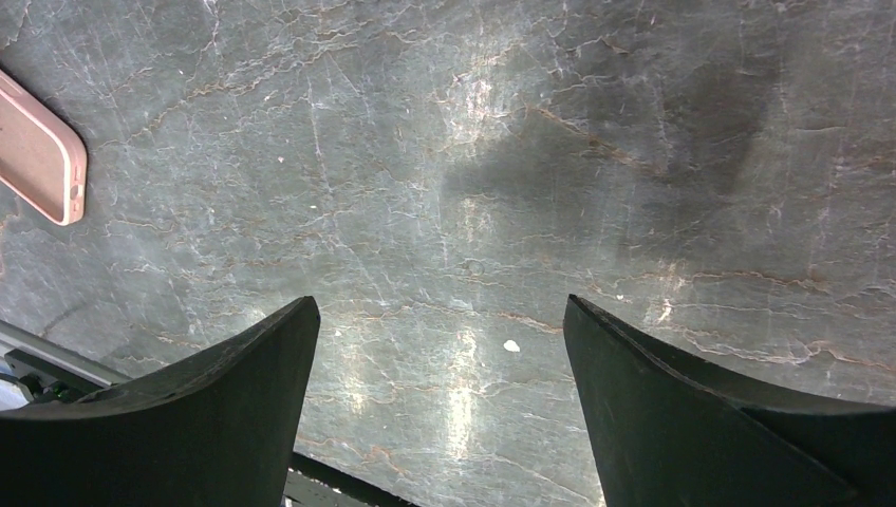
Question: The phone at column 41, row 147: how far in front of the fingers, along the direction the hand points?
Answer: 14.8 centimeters

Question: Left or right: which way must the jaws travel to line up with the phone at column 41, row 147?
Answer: left

